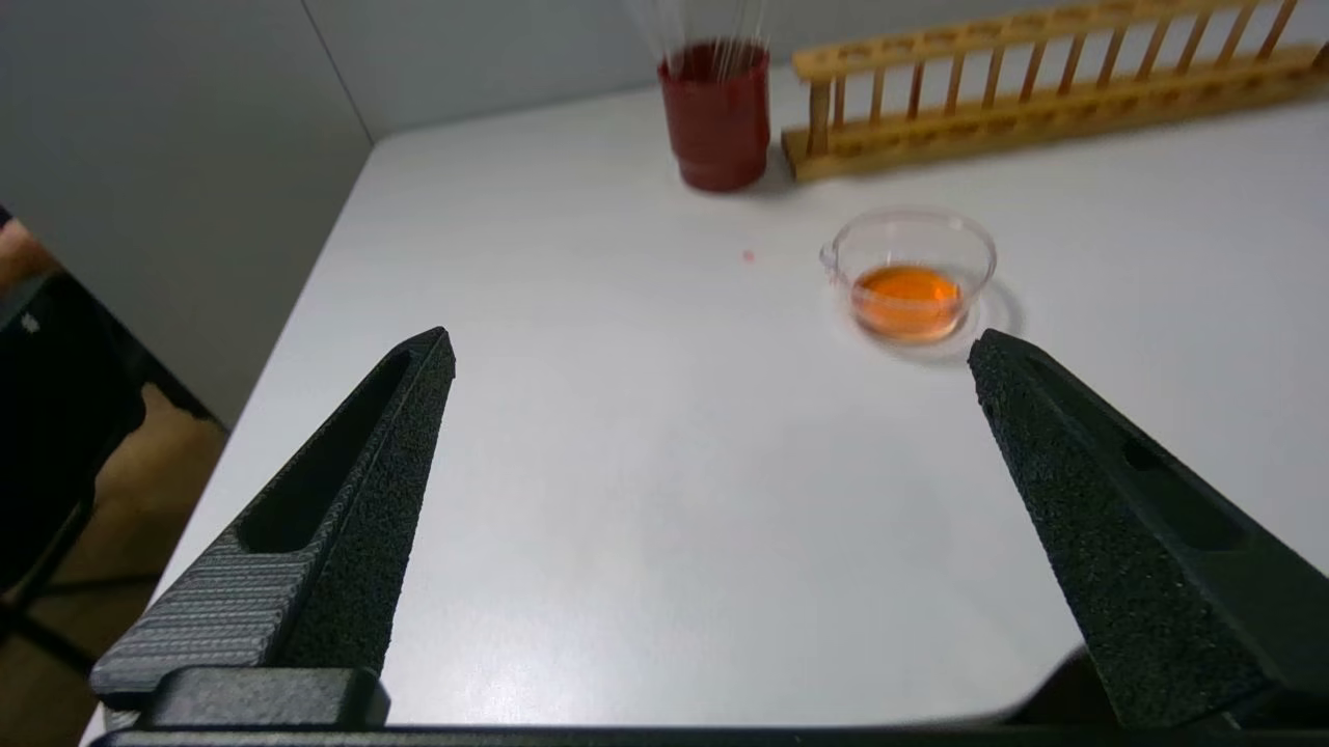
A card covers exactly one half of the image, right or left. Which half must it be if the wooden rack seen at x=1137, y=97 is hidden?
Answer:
right
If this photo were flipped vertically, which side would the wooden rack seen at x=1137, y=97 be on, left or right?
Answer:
right
